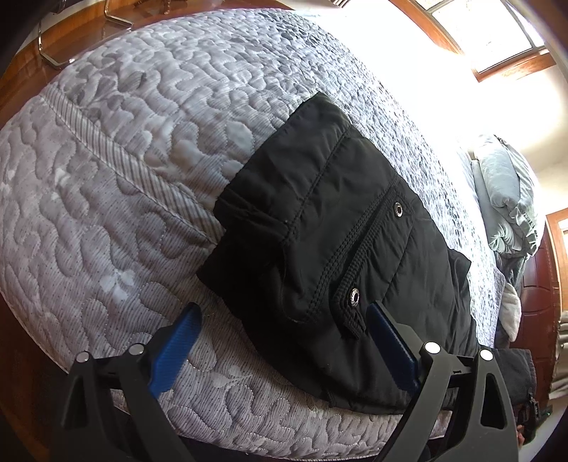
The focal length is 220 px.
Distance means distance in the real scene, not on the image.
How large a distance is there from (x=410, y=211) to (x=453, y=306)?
0.535 feet

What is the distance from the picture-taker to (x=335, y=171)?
0.415 ft

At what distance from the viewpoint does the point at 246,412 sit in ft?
0.369

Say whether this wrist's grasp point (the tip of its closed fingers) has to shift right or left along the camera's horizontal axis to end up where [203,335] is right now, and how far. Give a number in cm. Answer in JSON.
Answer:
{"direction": "left", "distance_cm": 4.8}

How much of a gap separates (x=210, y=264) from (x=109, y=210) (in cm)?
7.4

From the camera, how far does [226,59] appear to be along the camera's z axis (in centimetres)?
16.3

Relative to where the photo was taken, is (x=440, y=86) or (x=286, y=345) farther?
(x=440, y=86)

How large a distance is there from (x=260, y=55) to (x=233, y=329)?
0.293 meters

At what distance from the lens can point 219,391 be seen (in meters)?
0.109

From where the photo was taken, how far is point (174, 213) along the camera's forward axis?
12.2 cm

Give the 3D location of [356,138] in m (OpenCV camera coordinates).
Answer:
(0.055, -0.077, 0.143)

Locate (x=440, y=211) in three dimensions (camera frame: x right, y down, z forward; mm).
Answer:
(347, -65, 387)

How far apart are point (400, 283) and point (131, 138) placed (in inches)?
8.89

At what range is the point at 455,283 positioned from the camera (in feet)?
0.744

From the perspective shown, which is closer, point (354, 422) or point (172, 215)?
point (172, 215)

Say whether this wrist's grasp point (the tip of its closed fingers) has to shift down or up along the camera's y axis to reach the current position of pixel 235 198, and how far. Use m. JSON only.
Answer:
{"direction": "up", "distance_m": 0.055}

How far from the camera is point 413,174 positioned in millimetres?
329

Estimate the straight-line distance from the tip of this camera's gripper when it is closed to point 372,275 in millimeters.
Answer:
61

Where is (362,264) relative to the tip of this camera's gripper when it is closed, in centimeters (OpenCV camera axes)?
(5.1, -2.0, 0.3)

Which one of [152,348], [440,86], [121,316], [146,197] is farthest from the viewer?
[440,86]

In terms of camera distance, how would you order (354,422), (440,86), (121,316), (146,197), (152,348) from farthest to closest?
(440,86)
(354,422)
(146,197)
(121,316)
(152,348)

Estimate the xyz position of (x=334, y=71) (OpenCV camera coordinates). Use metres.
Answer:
(0.088, -0.294, 0.286)

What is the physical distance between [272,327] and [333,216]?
0.073m

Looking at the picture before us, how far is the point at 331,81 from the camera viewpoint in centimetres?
26.6

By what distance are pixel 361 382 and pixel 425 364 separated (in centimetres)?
9.3

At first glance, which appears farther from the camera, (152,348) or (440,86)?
(440,86)

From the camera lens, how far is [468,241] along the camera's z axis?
20.75 inches
